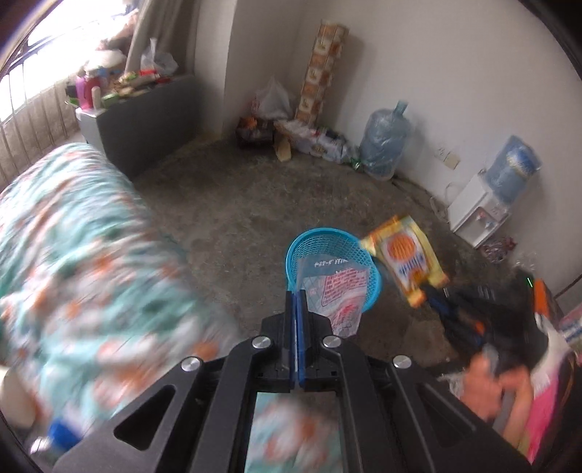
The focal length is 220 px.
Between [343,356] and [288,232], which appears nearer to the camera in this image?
[343,356]

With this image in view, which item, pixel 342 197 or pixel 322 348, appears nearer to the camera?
pixel 322 348

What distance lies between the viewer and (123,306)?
0.12 meters

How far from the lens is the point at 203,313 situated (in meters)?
0.15

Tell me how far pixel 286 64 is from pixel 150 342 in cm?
161.6

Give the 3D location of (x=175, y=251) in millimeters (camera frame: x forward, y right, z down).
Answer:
(195, -111, 6)

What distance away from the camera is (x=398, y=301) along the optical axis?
0.78 metres

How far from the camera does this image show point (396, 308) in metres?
0.76

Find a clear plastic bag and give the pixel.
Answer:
(337, 291)

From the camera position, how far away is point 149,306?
0.13 meters

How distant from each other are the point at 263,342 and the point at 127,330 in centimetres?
11.5

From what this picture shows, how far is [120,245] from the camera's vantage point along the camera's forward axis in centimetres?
15.0

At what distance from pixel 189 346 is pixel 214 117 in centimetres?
127.4

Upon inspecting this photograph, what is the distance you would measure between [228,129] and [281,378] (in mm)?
1335

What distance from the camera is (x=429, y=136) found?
1100mm

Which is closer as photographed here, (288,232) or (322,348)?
(322,348)

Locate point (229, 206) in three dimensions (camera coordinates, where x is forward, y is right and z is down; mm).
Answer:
(869, -250, -154)

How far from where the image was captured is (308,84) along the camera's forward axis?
1075 millimetres
